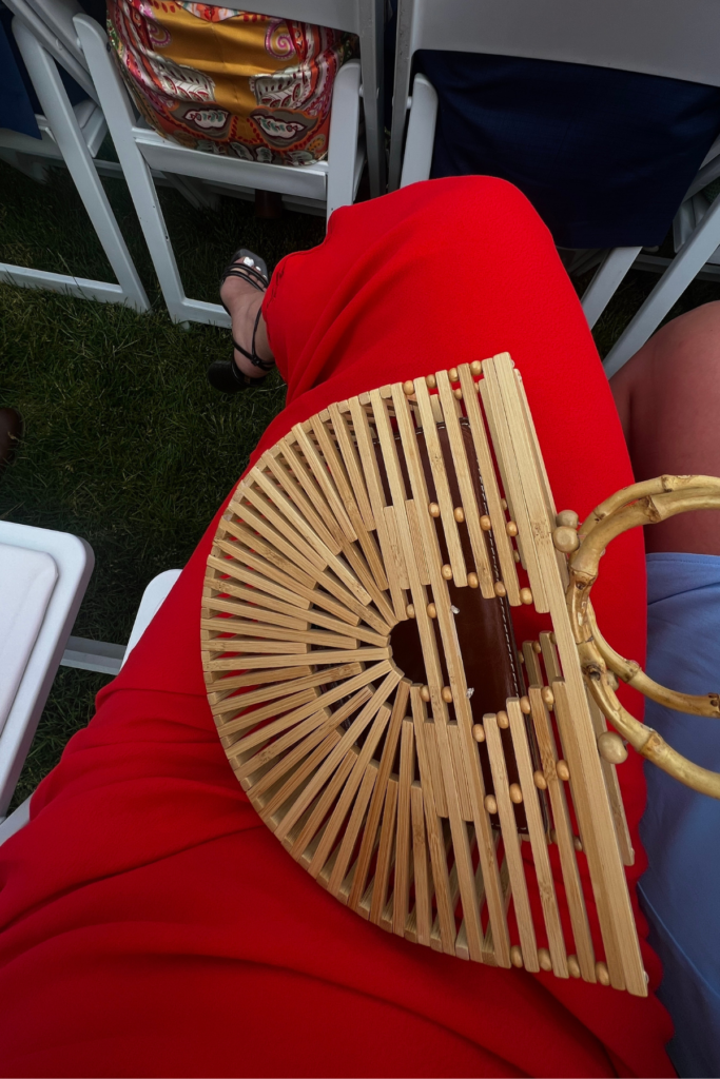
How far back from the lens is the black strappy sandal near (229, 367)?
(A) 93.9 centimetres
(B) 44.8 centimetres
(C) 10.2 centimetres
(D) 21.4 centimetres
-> A
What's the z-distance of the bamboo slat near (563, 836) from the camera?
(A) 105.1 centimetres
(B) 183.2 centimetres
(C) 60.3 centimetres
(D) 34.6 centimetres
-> D
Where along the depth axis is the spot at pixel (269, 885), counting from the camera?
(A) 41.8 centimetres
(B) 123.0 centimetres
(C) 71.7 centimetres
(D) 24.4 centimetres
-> A
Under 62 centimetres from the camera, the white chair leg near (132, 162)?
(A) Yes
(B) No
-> B
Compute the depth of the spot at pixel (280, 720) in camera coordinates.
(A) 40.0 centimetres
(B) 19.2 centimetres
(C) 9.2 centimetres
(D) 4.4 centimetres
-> A
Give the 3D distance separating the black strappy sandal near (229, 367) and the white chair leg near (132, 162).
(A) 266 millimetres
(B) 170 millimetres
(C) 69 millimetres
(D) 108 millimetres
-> A
